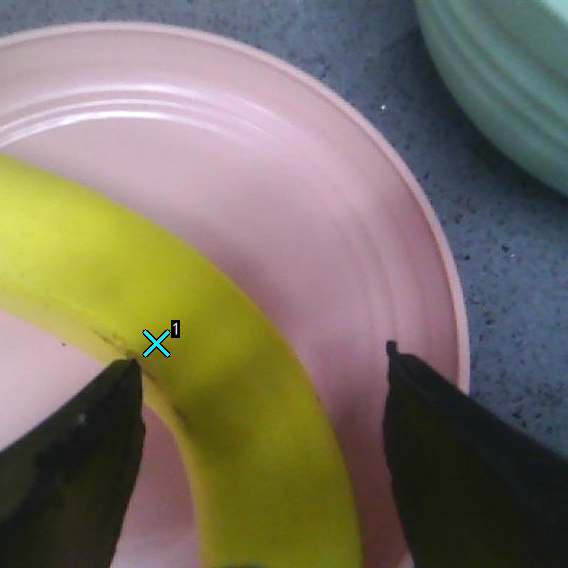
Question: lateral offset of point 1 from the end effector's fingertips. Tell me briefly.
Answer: 2.3 cm left to line up with point 1.

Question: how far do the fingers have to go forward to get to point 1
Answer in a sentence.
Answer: It's 2.1 cm.

